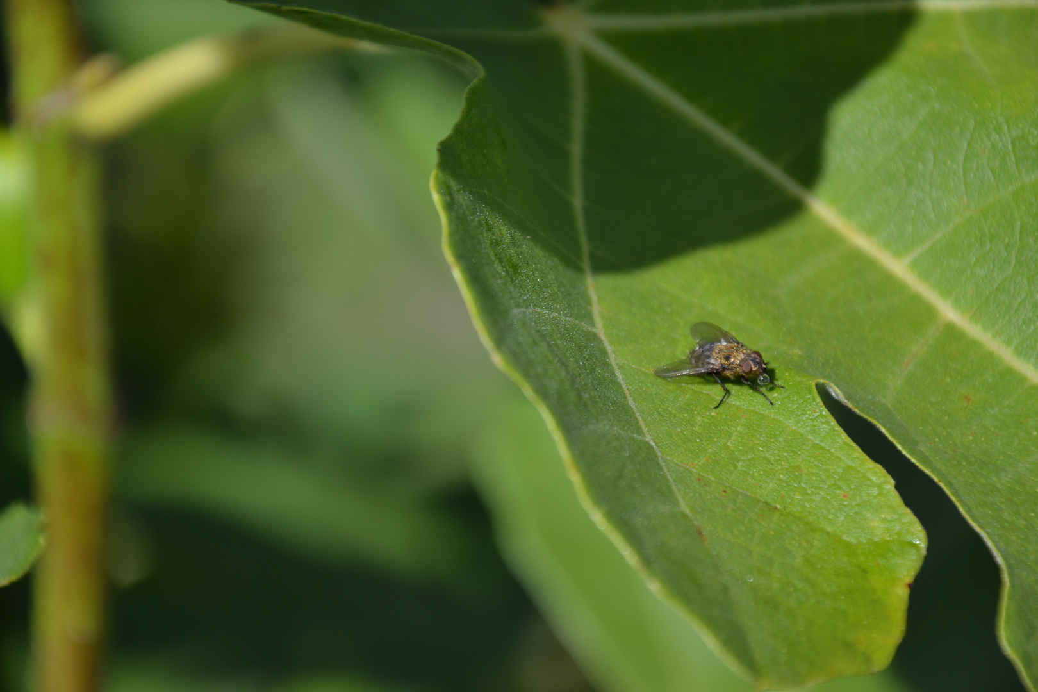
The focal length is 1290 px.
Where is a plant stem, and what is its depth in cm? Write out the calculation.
Location: (193, 72)
Edges: (72, 115), (374, 43)
Size in pixels = √((374 - 72)² + (115 - 43)²) = 310 px
Real size ≈ 2.6 cm
Depth = focal length × real size / size in pixels = 1290 × 2.6 / 310 = 10.8 cm
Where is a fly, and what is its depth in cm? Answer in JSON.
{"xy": [721, 360], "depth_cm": 9.2}
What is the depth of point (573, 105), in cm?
10.4
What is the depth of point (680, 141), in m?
0.11
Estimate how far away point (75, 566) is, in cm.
10.6
